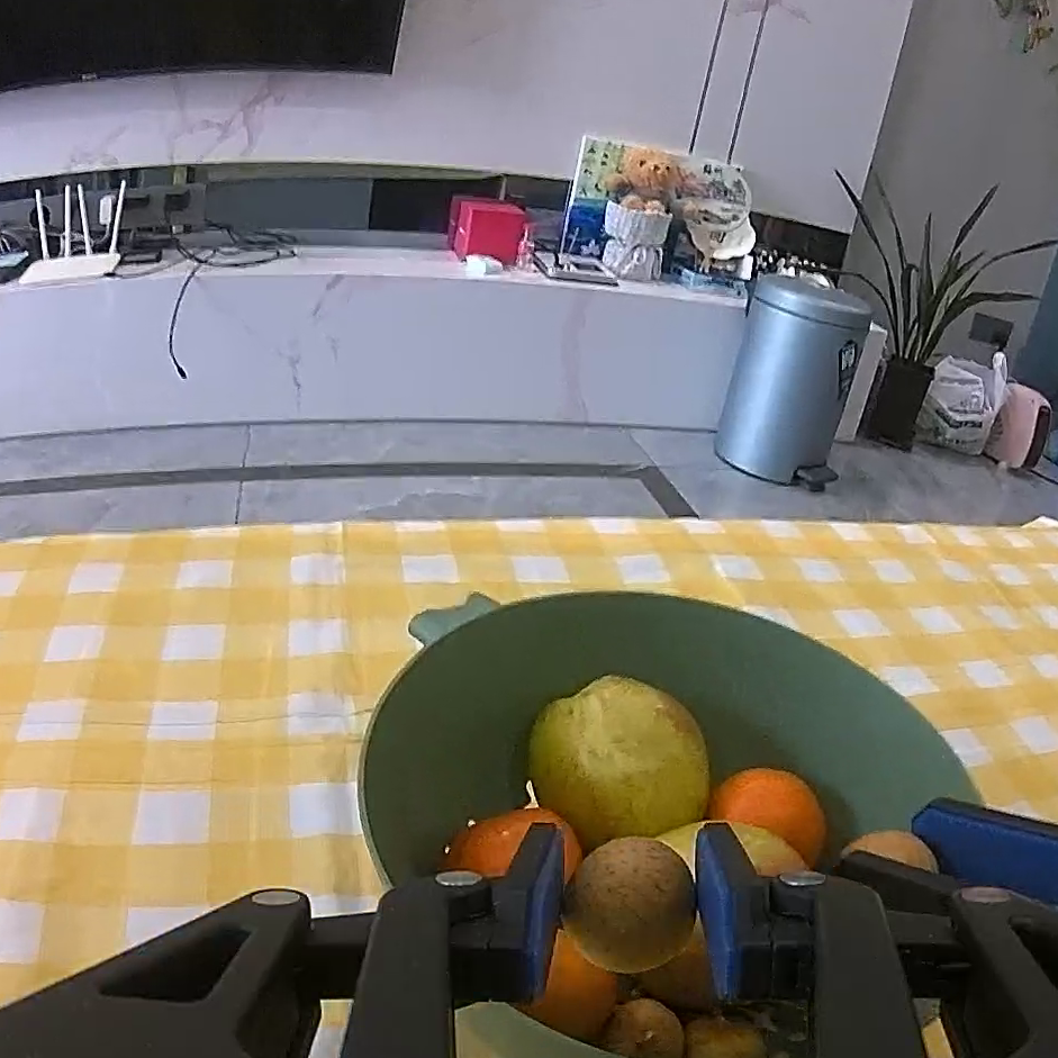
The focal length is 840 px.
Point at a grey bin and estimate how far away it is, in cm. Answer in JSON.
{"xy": [806, 333], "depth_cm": 152.4}
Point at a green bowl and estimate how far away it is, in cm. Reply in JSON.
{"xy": [776, 698], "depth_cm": 32.4}
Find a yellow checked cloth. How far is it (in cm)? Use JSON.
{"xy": [7, 765], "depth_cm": 27.3}
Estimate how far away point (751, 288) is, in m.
1.597
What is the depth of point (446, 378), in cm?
157.7
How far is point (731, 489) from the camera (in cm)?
163.3
